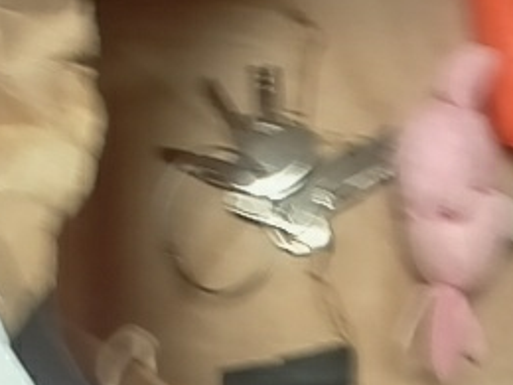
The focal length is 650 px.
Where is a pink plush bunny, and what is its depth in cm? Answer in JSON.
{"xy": [462, 222], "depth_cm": 21.0}
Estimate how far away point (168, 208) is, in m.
0.242
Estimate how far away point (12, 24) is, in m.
0.137
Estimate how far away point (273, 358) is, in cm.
23.5
